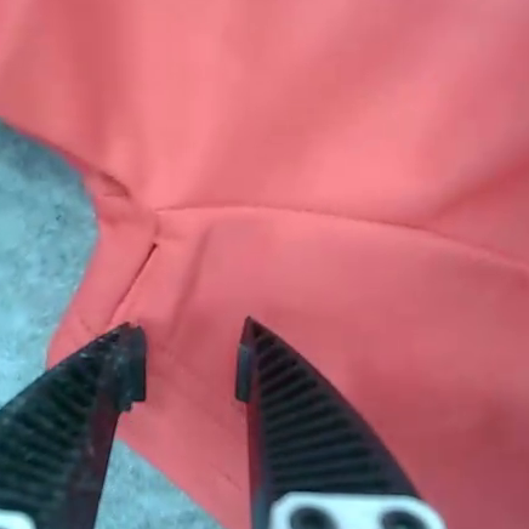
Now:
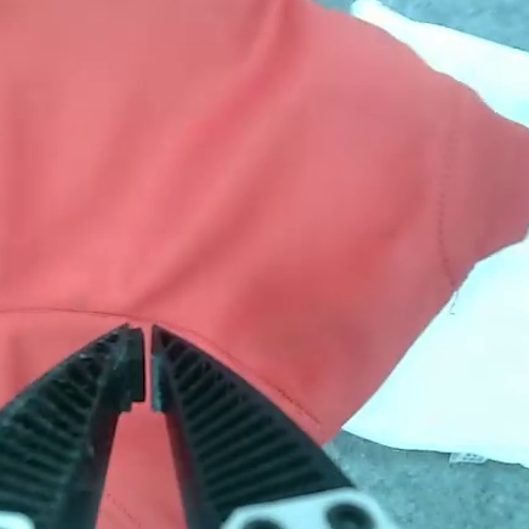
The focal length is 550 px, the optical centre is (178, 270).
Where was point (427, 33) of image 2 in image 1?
out of view
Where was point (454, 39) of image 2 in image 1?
out of view
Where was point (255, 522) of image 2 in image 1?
on the gripper
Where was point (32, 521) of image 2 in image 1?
on the gripper
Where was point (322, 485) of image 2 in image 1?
on the gripper
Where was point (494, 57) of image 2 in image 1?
out of view
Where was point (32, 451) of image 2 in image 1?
on the gripper
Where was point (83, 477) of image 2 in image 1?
on the gripper
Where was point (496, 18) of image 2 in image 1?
out of view
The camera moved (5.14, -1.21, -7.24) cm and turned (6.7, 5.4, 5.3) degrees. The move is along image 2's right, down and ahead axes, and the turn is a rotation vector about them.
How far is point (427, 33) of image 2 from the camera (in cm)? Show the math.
Same point in image 1: out of view, so can't triangulate
Depth ≈ 18.9 cm
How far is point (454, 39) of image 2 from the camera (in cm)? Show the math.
Same point in image 1: out of view, so can't triangulate
Depth ≈ 19.1 cm
